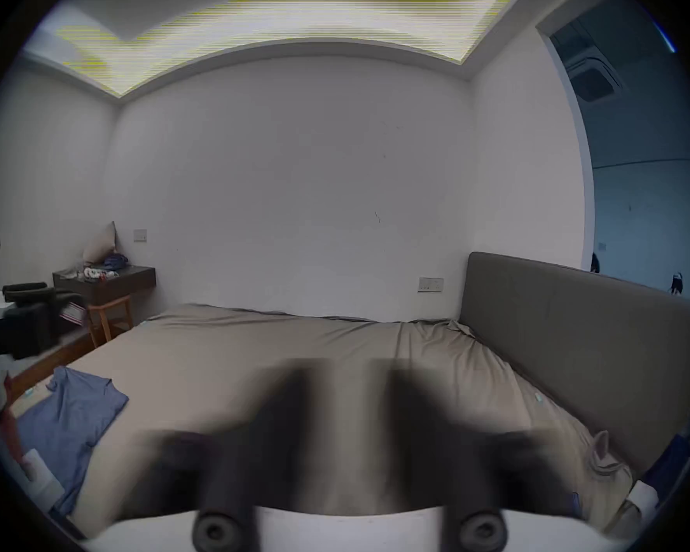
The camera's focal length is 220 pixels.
What distance separates pixel [352, 130] from the camera? No need to be exact. Use a full sentence.

Pixel [352, 130] sits 1.17 meters from the camera.

In this picture, how far from the camera is pixel [447, 352]? No need to be exact. Use a full sentence.

From where the picture was taken, pixel [447, 352] is about 0.99 meters away.

Give the depth of pixel [284, 249] relative to the camera. No need to be exact. Use a full sentence.

The picture puts pixel [284, 249] at a depth of 1.30 meters.

